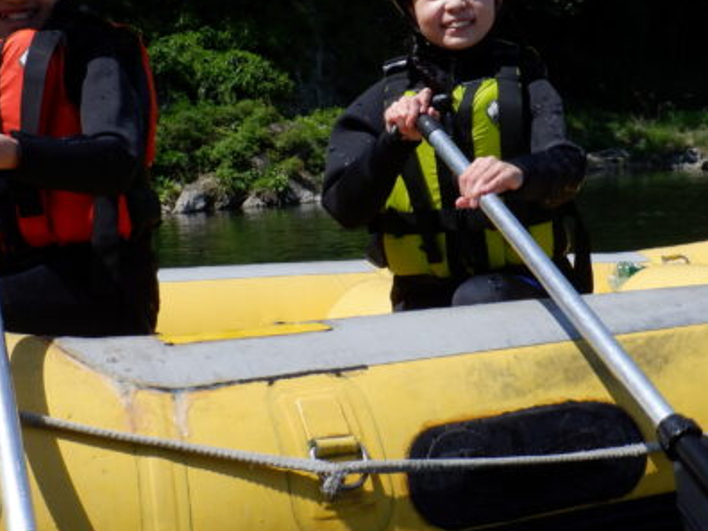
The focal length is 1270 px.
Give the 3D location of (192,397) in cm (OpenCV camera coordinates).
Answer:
(-29, 24, 232)

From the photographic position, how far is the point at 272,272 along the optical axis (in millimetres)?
4590

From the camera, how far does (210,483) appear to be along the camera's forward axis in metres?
2.24

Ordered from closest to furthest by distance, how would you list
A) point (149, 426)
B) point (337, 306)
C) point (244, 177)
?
1. point (149, 426)
2. point (337, 306)
3. point (244, 177)

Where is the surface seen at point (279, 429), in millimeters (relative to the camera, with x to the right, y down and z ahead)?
(-132, 294, 2328)

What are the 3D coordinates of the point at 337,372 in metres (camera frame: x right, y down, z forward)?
(-0.03, 0.20, 2.46)

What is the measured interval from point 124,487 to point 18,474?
0.81ft

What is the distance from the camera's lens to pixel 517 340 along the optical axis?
8.61 ft

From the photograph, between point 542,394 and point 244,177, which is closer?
point 542,394

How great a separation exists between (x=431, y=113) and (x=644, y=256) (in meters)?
2.40

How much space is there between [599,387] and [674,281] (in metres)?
1.99

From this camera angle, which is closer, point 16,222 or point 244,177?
point 16,222

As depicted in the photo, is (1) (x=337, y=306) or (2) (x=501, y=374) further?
(1) (x=337, y=306)

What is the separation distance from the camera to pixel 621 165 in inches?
829

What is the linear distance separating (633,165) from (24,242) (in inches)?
756

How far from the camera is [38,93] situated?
2.76 metres

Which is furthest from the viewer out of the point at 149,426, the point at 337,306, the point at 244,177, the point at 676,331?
the point at 244,177

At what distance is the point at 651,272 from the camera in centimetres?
465

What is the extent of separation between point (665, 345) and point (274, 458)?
0.94 metres

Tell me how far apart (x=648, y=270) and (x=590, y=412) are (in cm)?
224

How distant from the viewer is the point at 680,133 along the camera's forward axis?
2271cm

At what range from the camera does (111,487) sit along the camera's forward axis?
219 centimetres

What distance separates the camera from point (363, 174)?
2.95 meters
